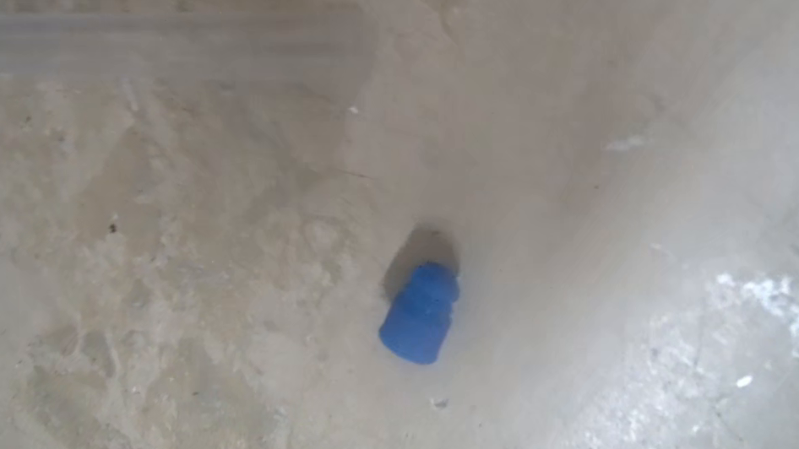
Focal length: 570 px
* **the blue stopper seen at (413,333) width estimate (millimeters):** 15
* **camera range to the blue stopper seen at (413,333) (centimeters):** 13.6
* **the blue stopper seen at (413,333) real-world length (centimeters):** 2.3
